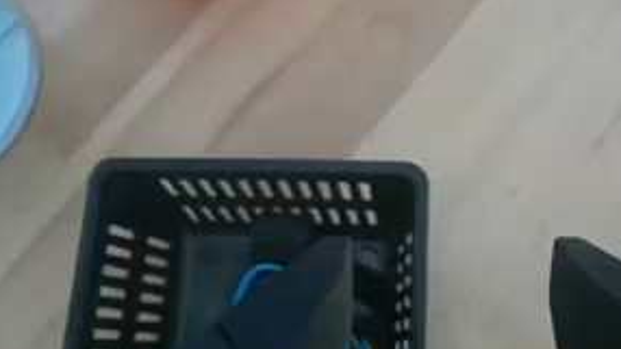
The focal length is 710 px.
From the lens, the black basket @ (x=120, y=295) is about 25.1 centimetres away.
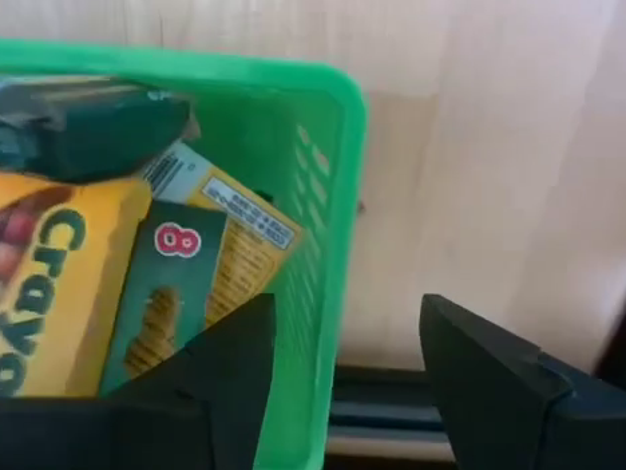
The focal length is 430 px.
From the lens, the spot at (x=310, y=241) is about 10.4 centimetres away.
